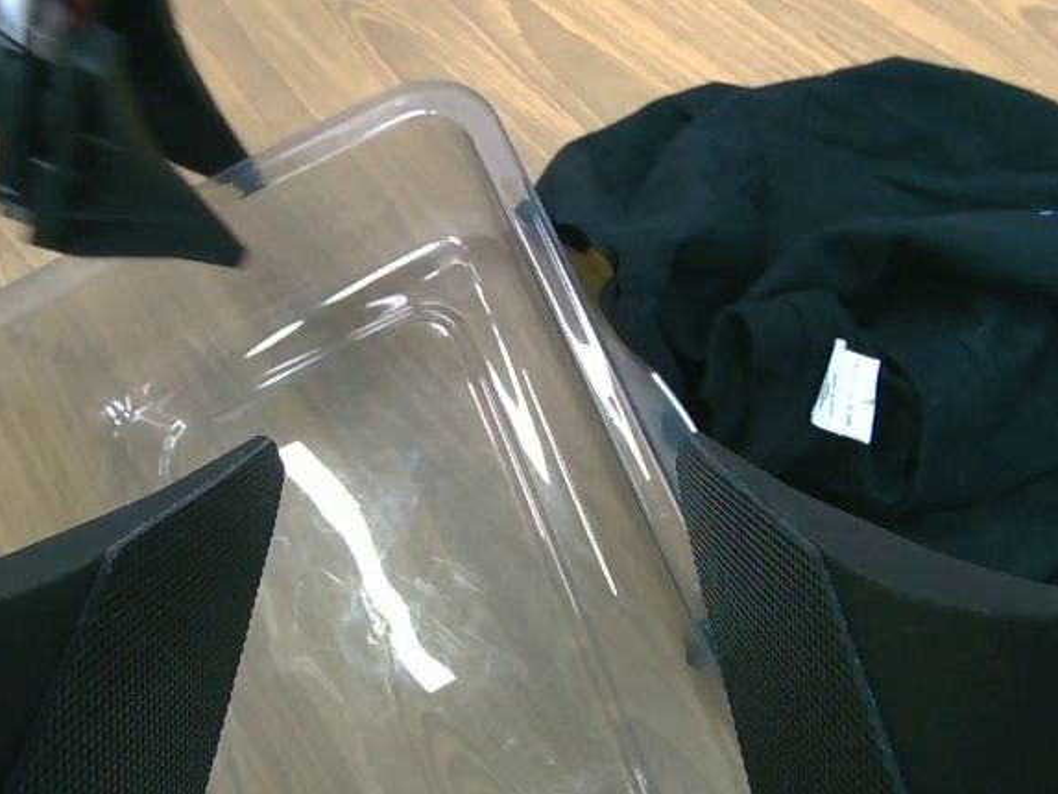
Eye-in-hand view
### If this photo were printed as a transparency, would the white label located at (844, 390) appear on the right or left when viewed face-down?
left

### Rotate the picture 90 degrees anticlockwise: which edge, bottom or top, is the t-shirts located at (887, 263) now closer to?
top

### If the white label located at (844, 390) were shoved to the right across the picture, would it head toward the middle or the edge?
the edge

